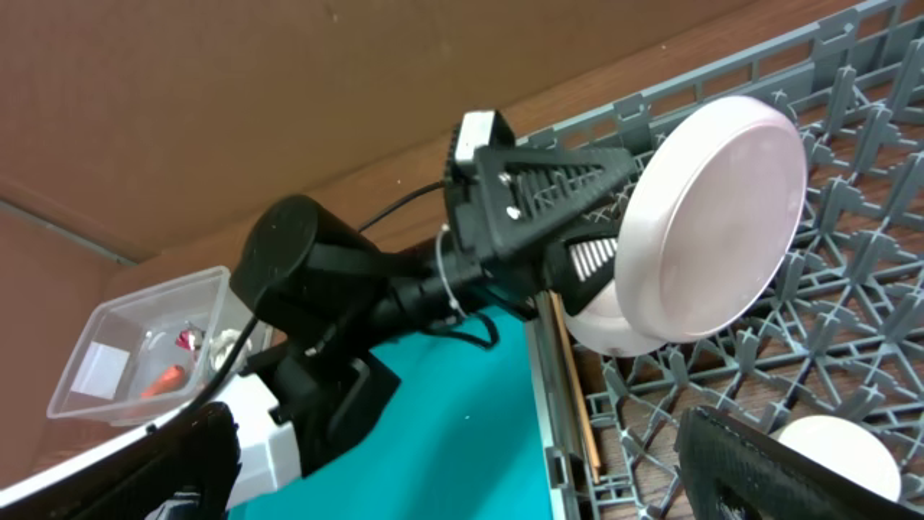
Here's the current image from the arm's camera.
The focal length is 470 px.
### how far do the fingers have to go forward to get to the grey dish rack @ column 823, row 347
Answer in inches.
9.1 inches.

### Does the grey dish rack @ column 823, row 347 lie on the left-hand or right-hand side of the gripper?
Right.

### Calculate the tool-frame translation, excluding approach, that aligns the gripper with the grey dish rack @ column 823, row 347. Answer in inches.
Right: 11.2 inches / down: 5.6 inches.

